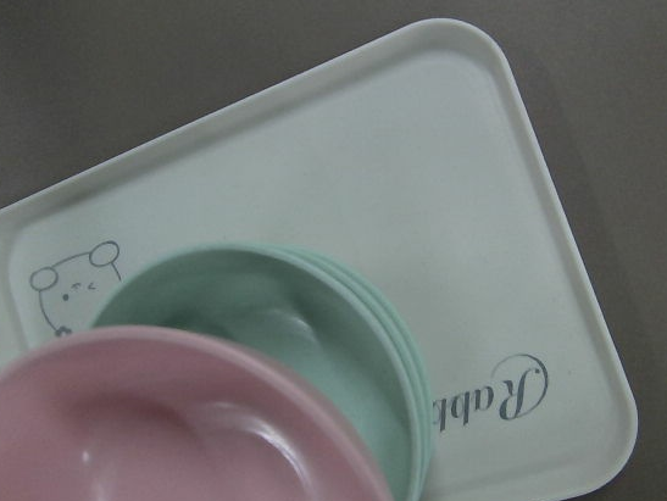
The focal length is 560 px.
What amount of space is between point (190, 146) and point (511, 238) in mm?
166

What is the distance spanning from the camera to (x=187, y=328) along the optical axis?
0.281 m

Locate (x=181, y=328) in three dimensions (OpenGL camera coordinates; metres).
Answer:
(-0.075, -0.039, -0.282)

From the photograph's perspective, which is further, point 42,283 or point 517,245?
point 42,283

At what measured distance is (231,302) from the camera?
274mm

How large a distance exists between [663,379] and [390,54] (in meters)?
0.190

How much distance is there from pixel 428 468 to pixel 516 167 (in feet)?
0.476

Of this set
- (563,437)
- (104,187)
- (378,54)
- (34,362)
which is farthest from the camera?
(104,187)

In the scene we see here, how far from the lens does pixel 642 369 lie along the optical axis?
239mm

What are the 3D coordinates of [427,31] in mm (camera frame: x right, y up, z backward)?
(43, 101, -261)

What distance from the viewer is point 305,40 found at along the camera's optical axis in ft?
0.915

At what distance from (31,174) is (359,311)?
0.204m

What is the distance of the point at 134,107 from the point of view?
30.4 cm

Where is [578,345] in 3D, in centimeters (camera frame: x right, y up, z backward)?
(10.8, -4.2, -24.4)

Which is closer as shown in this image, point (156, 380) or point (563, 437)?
point (156, 380)

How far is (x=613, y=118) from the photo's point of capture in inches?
9.53

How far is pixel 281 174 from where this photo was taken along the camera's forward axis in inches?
11.04

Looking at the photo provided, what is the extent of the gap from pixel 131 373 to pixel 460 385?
0.143 metres

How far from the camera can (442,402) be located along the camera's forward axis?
0.260 metres

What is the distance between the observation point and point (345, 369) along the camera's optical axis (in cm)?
26.3

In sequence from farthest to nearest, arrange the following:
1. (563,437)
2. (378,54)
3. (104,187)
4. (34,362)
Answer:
(104,187), (378,54), (563,437), (34,362)

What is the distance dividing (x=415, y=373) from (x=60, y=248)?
0.204 metres

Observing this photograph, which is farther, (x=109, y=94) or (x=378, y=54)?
(x=109, y=94)
